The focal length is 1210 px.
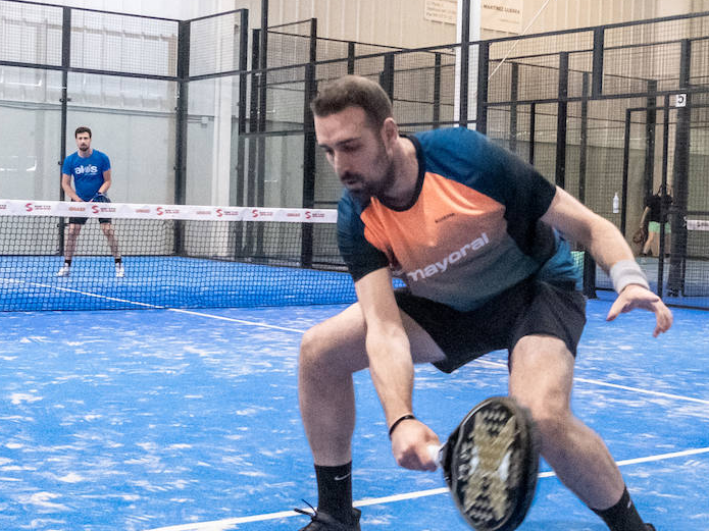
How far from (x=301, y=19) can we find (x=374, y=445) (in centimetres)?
1728

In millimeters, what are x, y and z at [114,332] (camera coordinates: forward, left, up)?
(8812, 1745, -492)

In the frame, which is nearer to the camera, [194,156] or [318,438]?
[318,438]

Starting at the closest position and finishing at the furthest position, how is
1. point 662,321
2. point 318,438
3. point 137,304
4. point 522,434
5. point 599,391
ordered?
point 522,434 → point 662,321 → point 318,438 → point 599,391 → point 137,304

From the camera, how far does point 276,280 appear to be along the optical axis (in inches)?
603

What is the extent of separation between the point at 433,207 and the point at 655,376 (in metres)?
4.54

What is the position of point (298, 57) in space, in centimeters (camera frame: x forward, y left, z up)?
(2117, 97, 360)

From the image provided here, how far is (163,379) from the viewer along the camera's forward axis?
655 cm

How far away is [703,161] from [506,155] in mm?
25092

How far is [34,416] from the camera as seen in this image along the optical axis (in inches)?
212

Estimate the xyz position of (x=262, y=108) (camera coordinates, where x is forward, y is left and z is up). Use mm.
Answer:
(18736, 1408, 2407)

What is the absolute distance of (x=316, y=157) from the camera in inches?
746

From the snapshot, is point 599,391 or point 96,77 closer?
point 599,391

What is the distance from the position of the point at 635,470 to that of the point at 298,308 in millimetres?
7341

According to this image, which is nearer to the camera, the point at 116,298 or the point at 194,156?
the point at 116,298

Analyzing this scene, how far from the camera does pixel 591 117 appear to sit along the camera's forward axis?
25267mm

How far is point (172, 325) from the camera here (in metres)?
9.43

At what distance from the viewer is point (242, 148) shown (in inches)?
764

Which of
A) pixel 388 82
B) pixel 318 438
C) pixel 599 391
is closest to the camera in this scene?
pixel 318 438

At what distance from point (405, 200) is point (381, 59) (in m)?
21.5

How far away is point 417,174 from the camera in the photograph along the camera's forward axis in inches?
122

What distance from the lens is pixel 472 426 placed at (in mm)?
2455

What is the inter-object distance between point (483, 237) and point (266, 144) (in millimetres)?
16765
